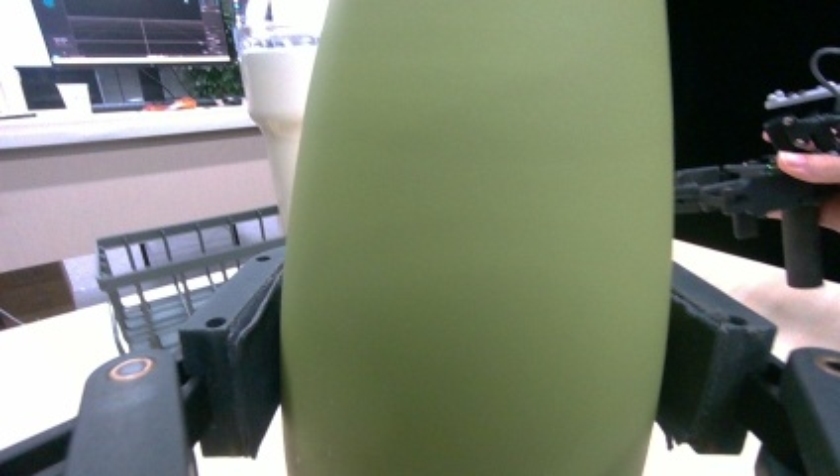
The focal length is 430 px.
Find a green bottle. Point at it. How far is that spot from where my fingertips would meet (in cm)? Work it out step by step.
Where the fingertips would meet: at (456, 267), depth ~ 11.4 cm
Green bottle: at (476, 282), depth ~ 5.6 cm
Ahead = object depth - fingertip depth = 5.6 - 11.4 = -5.8 cm
Right of the fingertips ~ -0.2 cm
Down from the fingertips ~ -0.2 cm
Total distance = sqrt(ahead**2 + right**2 + down**2) = sqrt((-5.8)**2 + (-0.2)**2 + (-0.2)**2) = 5.8 cm
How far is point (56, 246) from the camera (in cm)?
132.3
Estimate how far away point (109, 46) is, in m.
1.555
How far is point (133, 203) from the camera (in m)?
1.402
